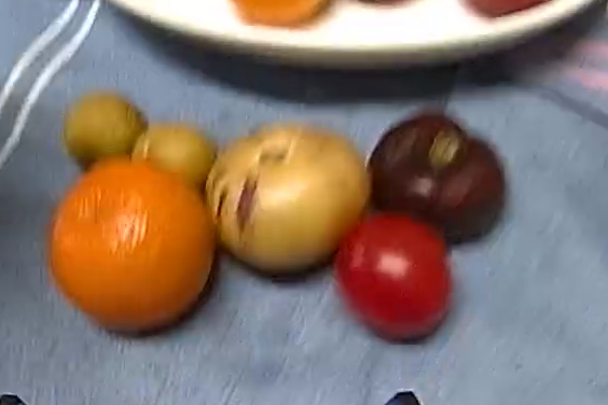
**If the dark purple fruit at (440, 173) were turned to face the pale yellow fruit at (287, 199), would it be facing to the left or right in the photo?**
left

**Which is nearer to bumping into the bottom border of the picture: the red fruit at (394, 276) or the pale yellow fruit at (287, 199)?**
the red fruit

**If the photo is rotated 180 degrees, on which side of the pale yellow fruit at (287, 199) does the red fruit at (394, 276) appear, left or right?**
left

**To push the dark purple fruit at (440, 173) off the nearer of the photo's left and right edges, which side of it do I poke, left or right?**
left

